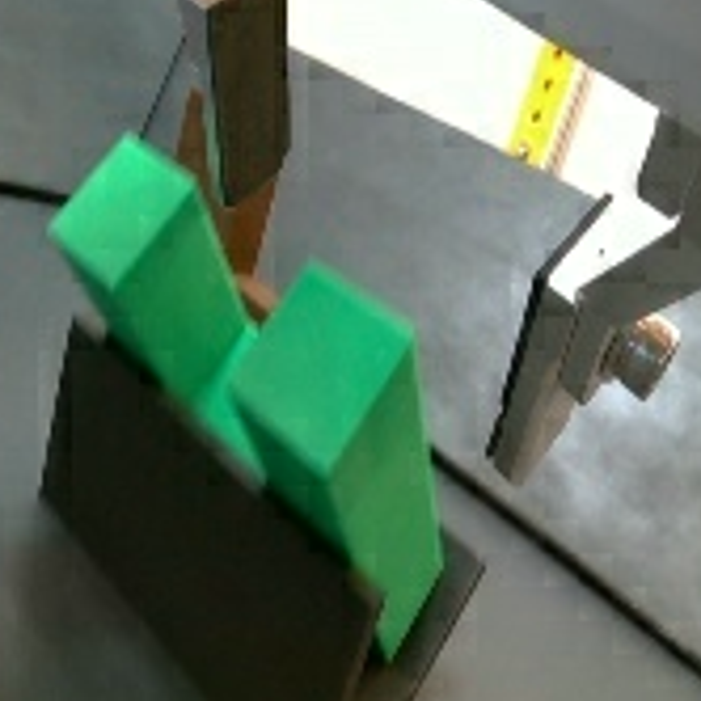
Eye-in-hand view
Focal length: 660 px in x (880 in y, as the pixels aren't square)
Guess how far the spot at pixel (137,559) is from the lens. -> 18.8 centimetres
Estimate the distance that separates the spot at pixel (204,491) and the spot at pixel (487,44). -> 53.1 centimetres
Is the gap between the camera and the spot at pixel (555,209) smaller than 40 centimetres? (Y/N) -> N
